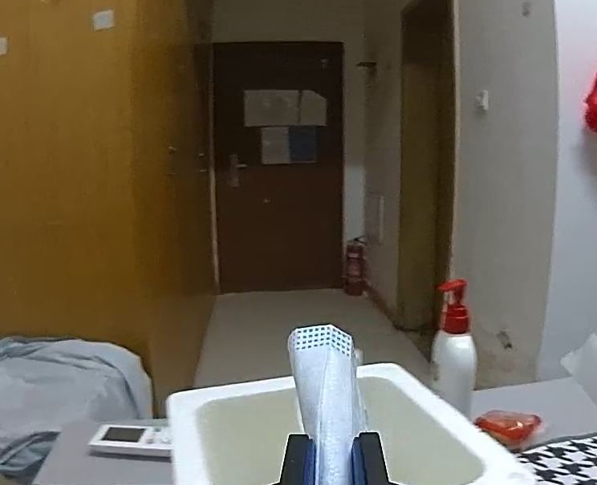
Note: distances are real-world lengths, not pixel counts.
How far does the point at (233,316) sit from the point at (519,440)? Roughly 311 centimetres in a straight line.
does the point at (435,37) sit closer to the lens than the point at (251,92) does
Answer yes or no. Yes
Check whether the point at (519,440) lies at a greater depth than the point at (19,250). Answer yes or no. No
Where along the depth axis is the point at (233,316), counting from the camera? Looks like 349 centimetres.
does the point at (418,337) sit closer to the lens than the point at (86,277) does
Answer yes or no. No
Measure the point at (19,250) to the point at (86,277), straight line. They're about 25 centimetres apart.
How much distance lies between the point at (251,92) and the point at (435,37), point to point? Close to 170 centimetres.
